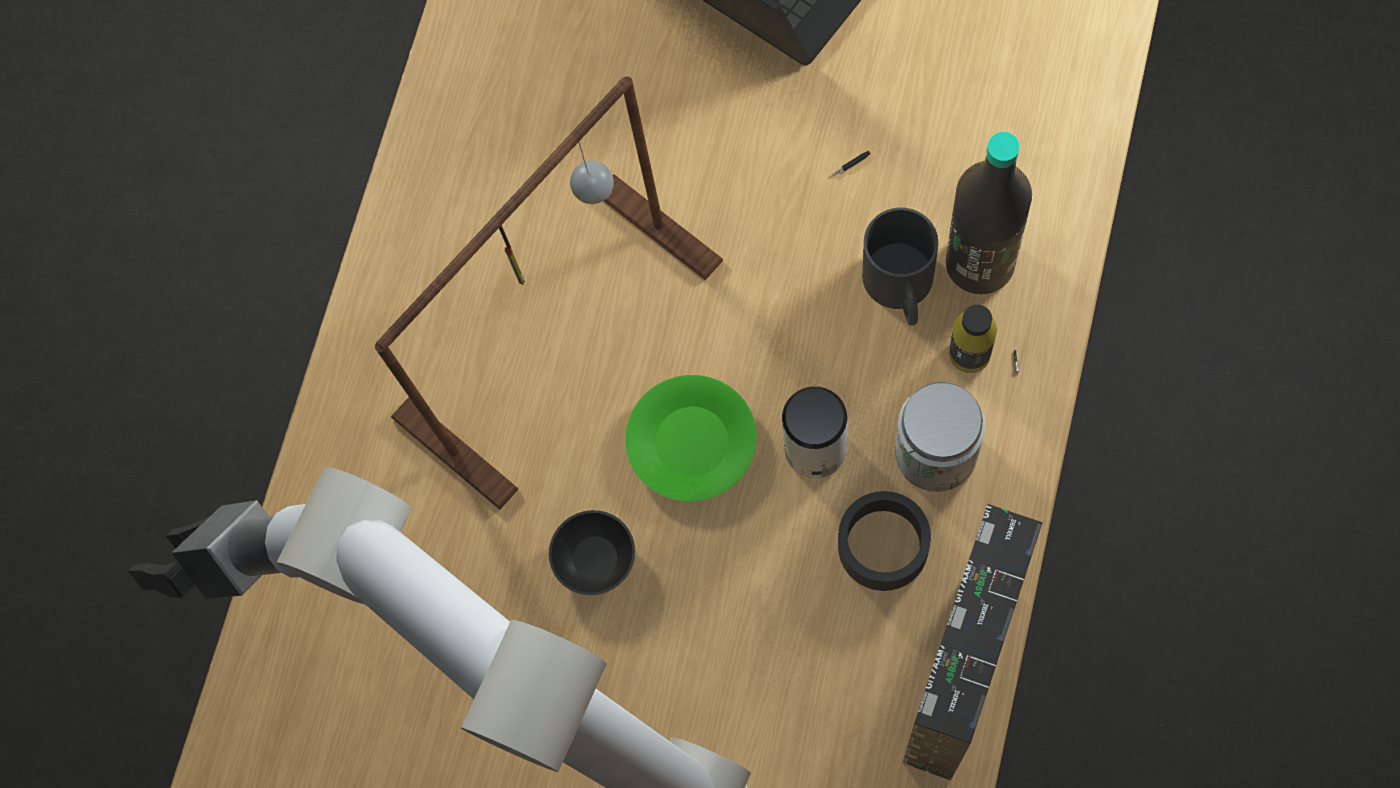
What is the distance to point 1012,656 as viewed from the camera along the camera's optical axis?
1.985 metres

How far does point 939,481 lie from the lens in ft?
6.545

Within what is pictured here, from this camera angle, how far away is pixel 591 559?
2040 mm

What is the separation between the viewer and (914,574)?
1988mm

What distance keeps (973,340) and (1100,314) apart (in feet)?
2.680

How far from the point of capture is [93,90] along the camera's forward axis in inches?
116.83

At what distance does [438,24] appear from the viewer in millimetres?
2246

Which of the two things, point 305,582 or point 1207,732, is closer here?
point 305,582

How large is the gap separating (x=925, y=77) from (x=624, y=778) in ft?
3.158

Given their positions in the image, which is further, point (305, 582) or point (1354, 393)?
point (1354, 393)

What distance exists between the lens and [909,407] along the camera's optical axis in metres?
1.941

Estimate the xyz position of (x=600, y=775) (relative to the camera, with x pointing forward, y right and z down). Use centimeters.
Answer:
(154.9, -8.0, 30.5)

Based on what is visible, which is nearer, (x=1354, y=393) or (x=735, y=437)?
(x=735, y=437)

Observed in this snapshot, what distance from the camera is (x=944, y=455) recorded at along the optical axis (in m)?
1.924

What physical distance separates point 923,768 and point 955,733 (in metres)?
0.277

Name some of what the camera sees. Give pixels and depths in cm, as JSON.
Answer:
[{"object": "can", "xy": [815, 431], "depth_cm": 194.3}, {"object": "bowl", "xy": [592, 552], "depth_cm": 204.2}]

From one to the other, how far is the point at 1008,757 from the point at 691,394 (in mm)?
812

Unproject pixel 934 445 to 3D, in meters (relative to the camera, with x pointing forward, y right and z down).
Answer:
(1.928, 0.233, 0.051)
